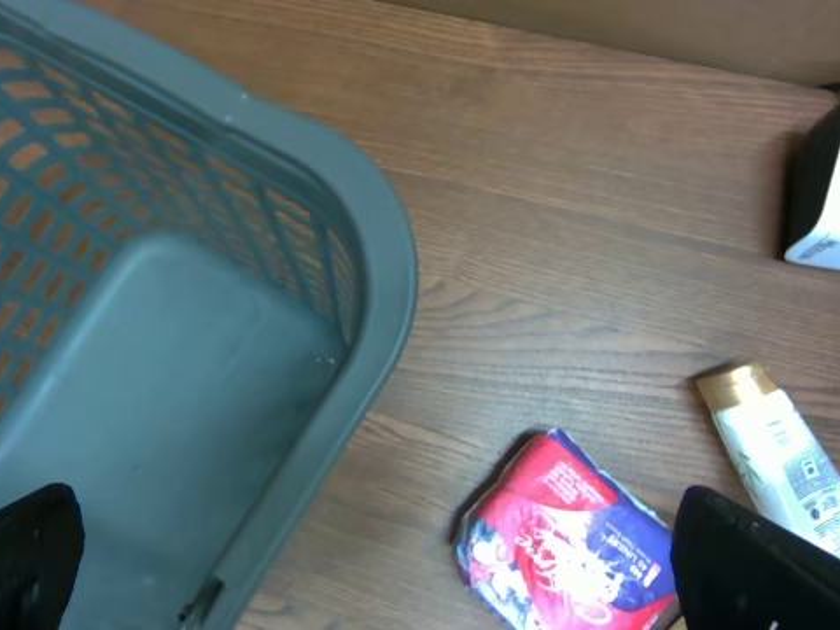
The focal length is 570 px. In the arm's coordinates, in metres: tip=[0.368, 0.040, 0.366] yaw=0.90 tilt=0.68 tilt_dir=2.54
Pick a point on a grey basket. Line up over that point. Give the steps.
Grey basket: at (111, 252)
Going straight down, the gripper lands at: (390, 459)
Gap right in the image: about -0.231 m
Gap up in the image: about 0.164 m
Image right, in the arm's axes = (cos(yaw), sin(yaw)) = (cos(0.90), sin(0.90)) = (0.622, 0.783)
Image up, in the arm's axes = (-sin(yaw), cos(yaw)) = (-0.783, 0.622)
Move = gap right * image right + gap up * image up = -0.231 * (0.622, 0.783) + 0.164 * (-0.783, 0.622) = (-0.272, -0.079) m
Target = tip + move = (0.368, 0.040) + (-0.272, -0.079) = (0.096, -0.039) m
Length of the move = sqrt((-0.272)^2 + (-0.079)^2) = 0.283 m
Lined up to begin with (within 0.02 m)? 0.283 >= 0.02, so no
